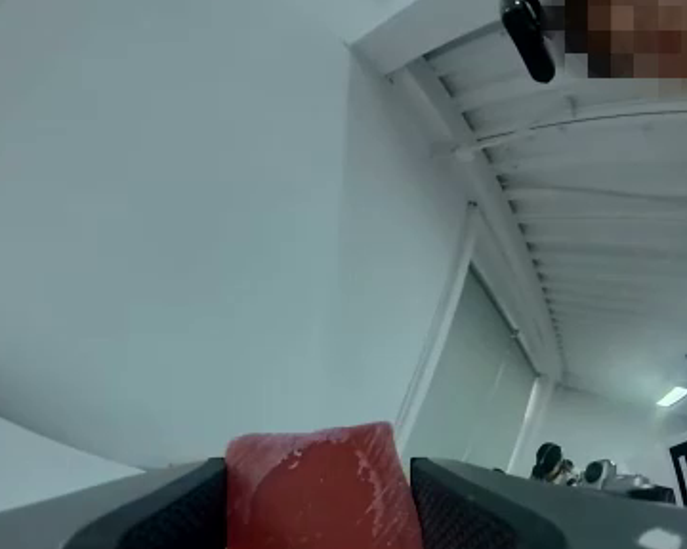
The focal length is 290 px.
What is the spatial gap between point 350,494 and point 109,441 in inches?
32.32

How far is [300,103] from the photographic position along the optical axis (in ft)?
2.991

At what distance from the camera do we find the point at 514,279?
2101 millimetres

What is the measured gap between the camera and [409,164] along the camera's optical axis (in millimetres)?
1293

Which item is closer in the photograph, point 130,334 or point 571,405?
point 130,334

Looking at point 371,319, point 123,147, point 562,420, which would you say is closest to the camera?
point 123,147

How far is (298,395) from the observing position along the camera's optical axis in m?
0.910

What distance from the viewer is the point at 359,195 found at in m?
1.089

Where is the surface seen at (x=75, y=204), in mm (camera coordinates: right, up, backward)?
(-604, 188, -506)

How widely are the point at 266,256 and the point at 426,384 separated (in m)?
1.042

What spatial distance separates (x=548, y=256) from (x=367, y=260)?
1.731 meters

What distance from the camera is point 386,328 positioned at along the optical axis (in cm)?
120.6

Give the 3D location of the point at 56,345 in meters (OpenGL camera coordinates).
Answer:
(-0.655, -0.139, -0.461)

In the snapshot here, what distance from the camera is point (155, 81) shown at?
0.616 metres

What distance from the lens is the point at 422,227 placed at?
1.365m

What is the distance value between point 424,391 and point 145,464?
1255 millimetres

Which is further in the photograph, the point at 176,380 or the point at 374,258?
the point at 374,258

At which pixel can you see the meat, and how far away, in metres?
(323,515), 0.063 metres
